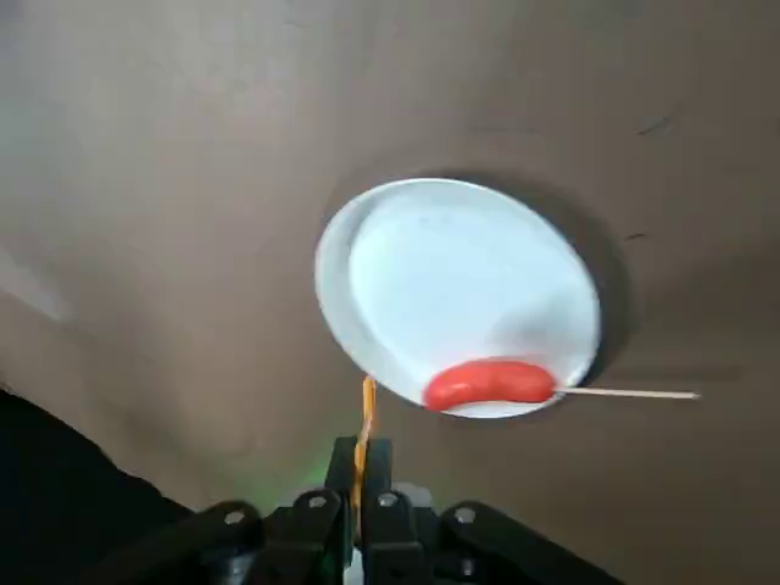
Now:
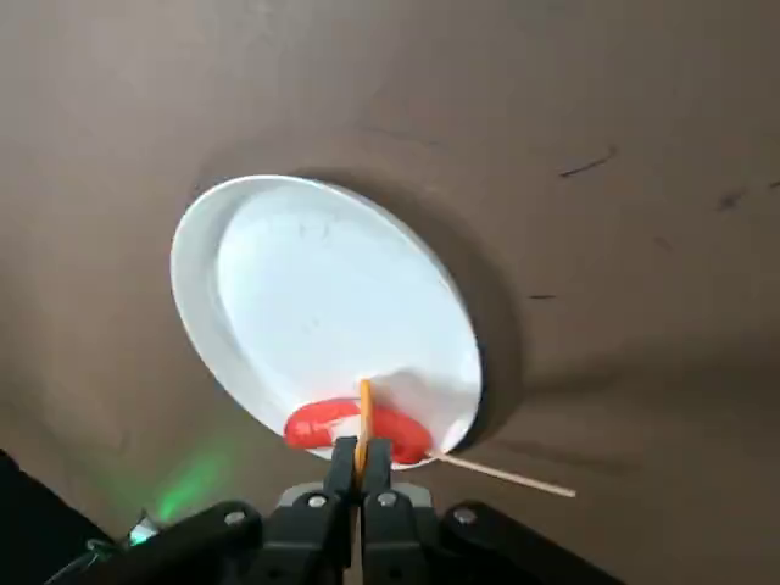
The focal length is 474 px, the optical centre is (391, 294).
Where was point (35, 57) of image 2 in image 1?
[188, 131]
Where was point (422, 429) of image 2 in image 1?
[546, 372]
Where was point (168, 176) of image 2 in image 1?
[302, 202]
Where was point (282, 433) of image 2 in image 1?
[419, 400]
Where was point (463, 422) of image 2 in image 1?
[586, 358]
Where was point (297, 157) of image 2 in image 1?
[415, 165]
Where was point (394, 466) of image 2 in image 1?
[523, 409]
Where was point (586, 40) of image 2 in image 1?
[649, 27]
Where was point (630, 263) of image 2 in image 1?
[711, 193]
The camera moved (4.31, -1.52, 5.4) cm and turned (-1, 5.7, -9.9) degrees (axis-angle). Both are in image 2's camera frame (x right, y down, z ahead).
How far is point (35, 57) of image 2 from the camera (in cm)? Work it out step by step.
Match in image 1: (188, 131)
Lens distortion: small
Without the rotation = (188, 131) rotated by (1, -5.7, 9.9) degrees = (162, 75)
Shift in x = 162 - 35 = 127 px
Pixels from centre = 162 - 391 = -229 px
Depth = (focal length × move right - pixels from centre × move ahead) / shift = (474 × 4.31 - (-229) × 5.4) / 127 = (2042.94 - (-1236.6)) / 127 = 3279.54 / 127 = 25.8 cm
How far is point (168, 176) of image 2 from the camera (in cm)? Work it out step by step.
Match in image 1: (302, 202)
Lens distortion: small
Without the rotation = (302, 202) rotated by (1, -5.7, 9.9) degrees = (270, 173)
Shift in x = 270 - 168 = 102 px
Pixels from centre = 270 - 391 = -121 px
Depth = (focal length × move right - pixels from centre × move ahead) / shift = (474 × 4.31 - (-121) × 5.4) / 102 = (2042.94 - (-653.4)) / 102 = 2696.34 / 102 = 26.4 cm
